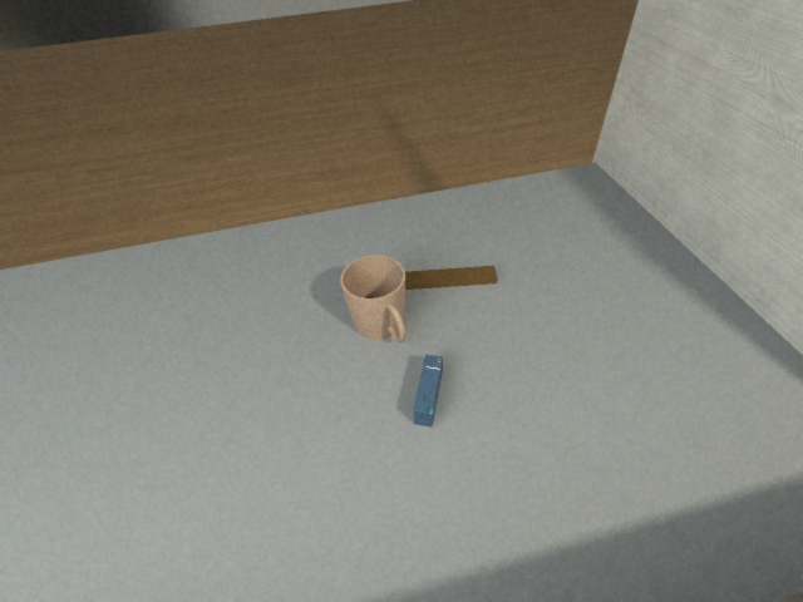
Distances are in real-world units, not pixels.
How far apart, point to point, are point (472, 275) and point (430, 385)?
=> 10.0 in
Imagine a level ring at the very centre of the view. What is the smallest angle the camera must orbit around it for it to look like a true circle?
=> 43°
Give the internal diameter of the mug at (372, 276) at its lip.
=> 3.5 in
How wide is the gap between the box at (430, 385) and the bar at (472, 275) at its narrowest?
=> 6.6 in
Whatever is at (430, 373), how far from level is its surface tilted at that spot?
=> 0°
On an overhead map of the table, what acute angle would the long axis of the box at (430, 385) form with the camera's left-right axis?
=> 78°
